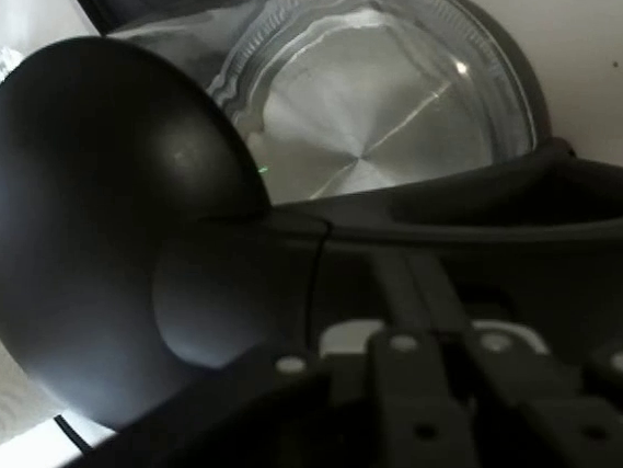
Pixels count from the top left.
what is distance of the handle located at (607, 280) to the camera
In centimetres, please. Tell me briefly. 18.3 centimeters, roughly.
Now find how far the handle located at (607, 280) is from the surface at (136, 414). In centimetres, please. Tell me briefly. approx 12.0 centimeters
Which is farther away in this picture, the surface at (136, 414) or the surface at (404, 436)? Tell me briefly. The surface at (136, 414) is further.
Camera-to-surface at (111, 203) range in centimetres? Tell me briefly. About 19.6 centimeters from the camera.
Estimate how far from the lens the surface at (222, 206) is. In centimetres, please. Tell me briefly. 19.2 centimeters from the camera.
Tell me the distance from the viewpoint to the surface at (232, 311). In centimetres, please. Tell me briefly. Roughly 18.2 centimeters from the viewpoint.
